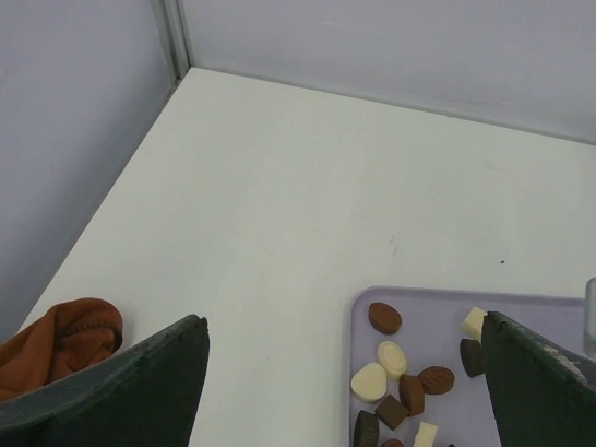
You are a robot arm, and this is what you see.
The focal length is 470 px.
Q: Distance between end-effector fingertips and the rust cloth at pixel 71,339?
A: 0.324 meters
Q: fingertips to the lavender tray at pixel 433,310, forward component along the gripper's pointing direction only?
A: 0.189 meters
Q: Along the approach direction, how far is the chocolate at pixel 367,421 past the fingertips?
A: 0.069 meters
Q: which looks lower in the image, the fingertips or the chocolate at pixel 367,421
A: the chocolate at pixel 367,421
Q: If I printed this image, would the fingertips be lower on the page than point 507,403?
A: no
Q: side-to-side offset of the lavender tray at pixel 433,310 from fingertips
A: right: 0.089 meters
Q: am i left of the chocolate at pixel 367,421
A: yes
